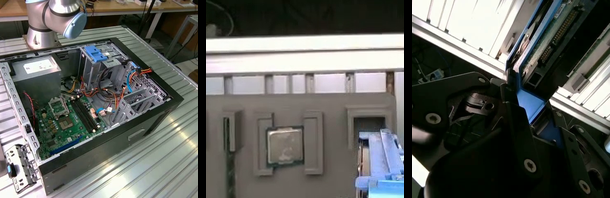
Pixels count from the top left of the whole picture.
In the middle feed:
**Of the spot at (242, 8) and the disk at (384, 165), which lies nearer to the camera?**
disk at (384, 165)

**What distance separates the spot at (344, 125) from the camera? (Unit: centimetres)**
37.0

**Tell me the distance from the viewpoint to the spot at (317, 181). (Unit: centimetres)**
37.6

**Q: distance between the spot at (242, 8) and the disk at (384, 165)? (Unit: centimetres)**
112.5

